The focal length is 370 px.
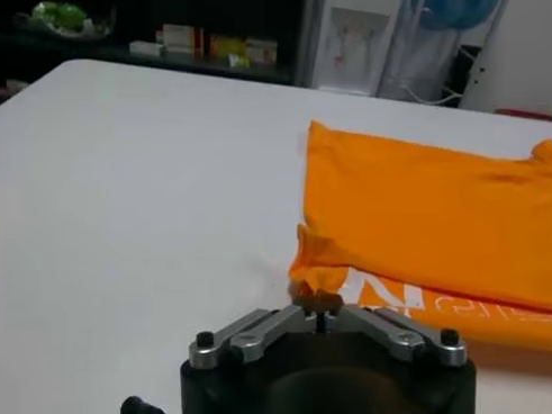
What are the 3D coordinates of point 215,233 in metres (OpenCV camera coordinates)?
(-0.051, 0.022, 0.318)

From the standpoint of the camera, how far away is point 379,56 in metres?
1.522

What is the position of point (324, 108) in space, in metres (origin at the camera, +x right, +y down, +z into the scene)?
(0.074, -0.148, 0.556)

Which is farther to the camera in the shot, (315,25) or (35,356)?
(315,25)

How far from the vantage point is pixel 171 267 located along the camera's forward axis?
284mm

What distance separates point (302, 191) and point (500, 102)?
2133mm

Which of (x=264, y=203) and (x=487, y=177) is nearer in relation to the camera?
(x=264, y=203)

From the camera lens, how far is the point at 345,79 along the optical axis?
5.193 ft

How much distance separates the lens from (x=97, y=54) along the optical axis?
5.217 feet

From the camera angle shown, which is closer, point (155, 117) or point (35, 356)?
point (35, 356)

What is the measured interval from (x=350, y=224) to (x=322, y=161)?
0.106 m

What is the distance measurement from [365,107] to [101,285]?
0.463m

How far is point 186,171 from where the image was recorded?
1.264 ft

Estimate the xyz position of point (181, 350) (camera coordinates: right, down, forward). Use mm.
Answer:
(-58, 89, 232)

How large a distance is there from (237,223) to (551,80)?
92.10 inches

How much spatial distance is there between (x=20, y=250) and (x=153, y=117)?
0.239m

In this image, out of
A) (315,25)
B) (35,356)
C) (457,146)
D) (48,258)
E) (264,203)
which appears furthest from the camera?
(315,25)

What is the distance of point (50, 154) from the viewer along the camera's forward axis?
38.2 centimetres

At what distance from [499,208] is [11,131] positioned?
0.535 m

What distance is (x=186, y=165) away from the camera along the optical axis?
1.289 ft

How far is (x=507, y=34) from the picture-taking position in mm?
1801

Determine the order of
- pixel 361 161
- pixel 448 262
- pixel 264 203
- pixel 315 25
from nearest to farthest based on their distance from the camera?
1. pixel 448 262
2. pixel 264 203
3. pixel 361 161
4. pixel 315 25

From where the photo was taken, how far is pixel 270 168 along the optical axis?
40.9cm
